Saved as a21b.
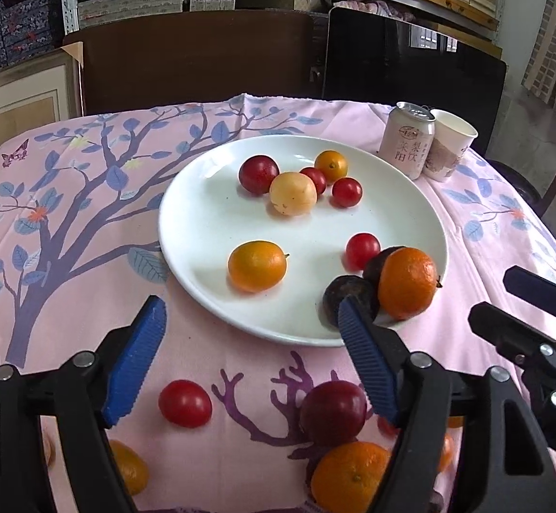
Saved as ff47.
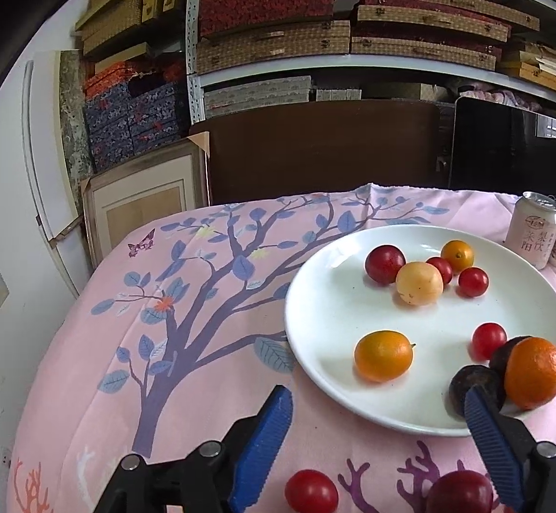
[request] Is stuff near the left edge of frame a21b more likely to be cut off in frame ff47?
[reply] no
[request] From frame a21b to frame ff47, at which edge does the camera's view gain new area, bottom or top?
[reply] top
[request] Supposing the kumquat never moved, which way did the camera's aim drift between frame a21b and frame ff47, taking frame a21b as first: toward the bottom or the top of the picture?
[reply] the top
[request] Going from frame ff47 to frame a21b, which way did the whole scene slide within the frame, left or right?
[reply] left
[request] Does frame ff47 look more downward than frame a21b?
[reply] no
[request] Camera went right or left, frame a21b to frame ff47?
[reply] left
